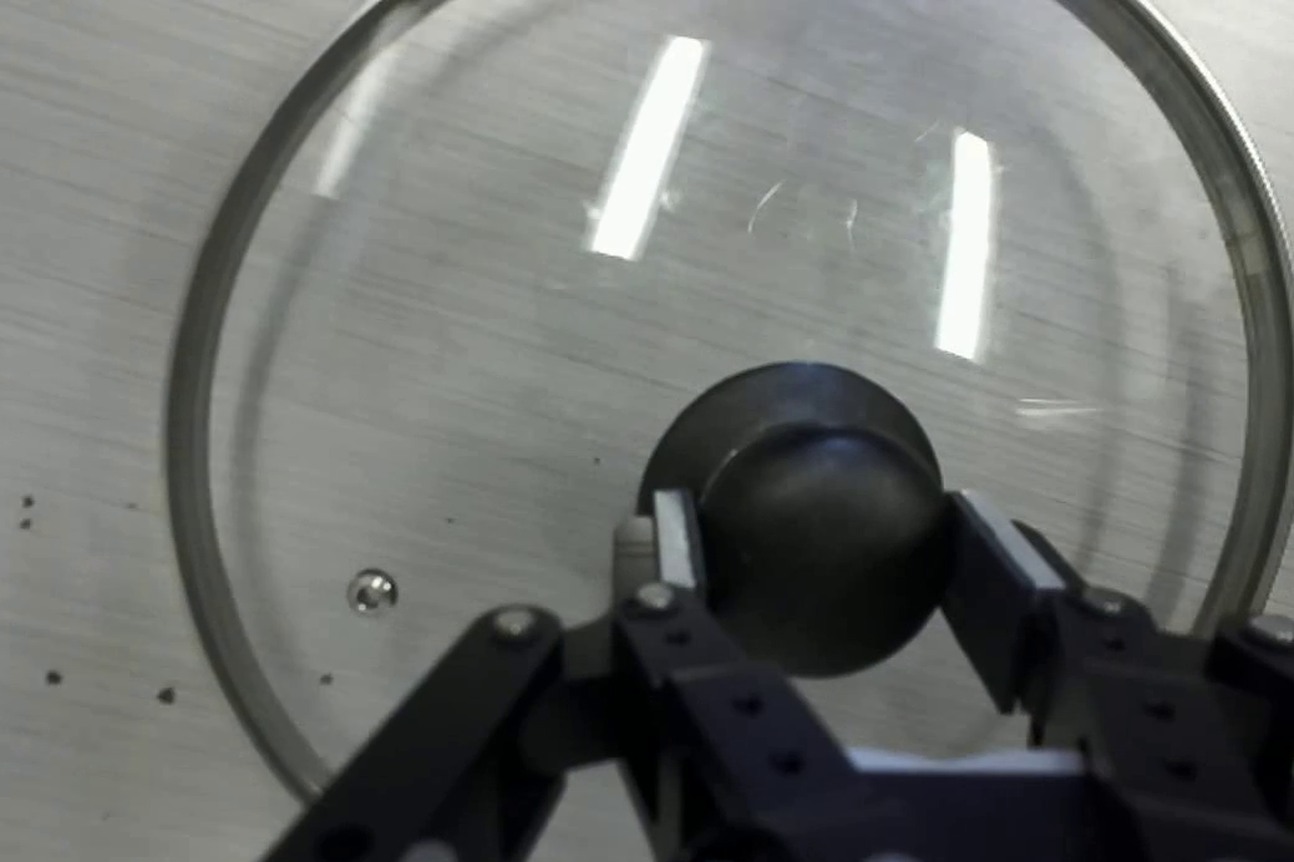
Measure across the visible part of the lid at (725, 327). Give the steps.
True size ~ 25.2 cm
Endpoints: (169, 431), (1278, 225)
Apparent size = sqrt((1278 - 169)**2 + (431 - 225)**2) = 1128 px
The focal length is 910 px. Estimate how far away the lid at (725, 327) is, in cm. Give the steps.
Depth = focal length * true size / apparent size = 910 * 25.2 / 1128 = 20.3 cm
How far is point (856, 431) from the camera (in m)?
0.163
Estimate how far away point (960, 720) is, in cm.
25.8
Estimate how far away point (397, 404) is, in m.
0.229
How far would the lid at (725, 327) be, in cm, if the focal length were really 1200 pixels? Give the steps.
Depth = focal length * true size / apparent size = 1200 * 25.2 / 1128 = 26.8 cm
